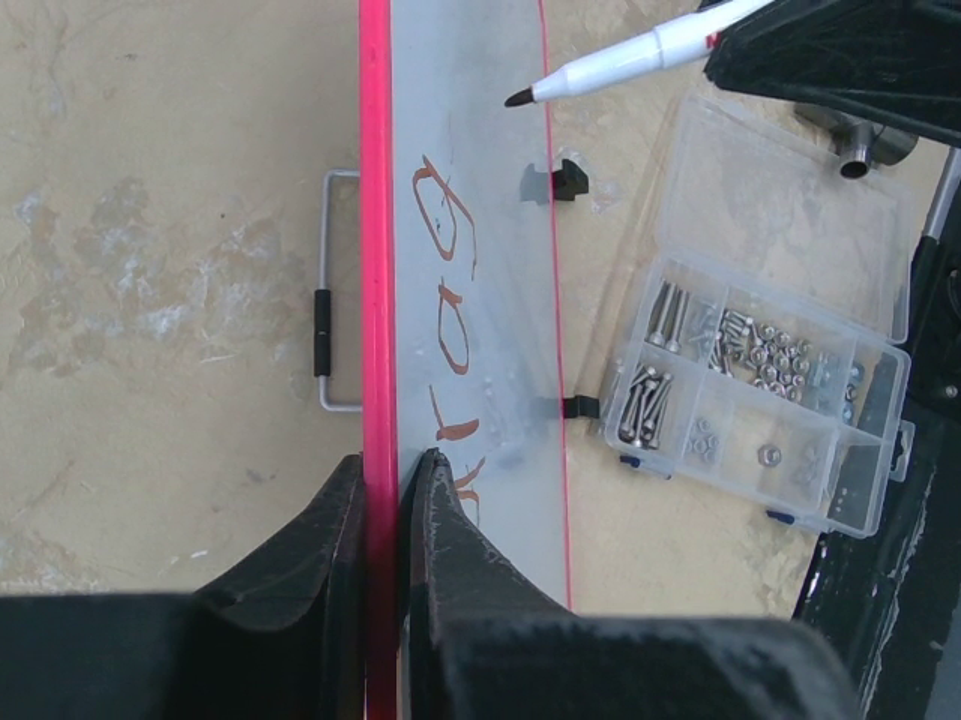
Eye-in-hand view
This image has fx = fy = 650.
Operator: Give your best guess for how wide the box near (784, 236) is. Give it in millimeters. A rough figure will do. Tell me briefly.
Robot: Around 191 millimeters across.
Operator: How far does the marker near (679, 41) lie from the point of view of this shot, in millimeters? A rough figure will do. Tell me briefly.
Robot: I'd say 138 millimeters.
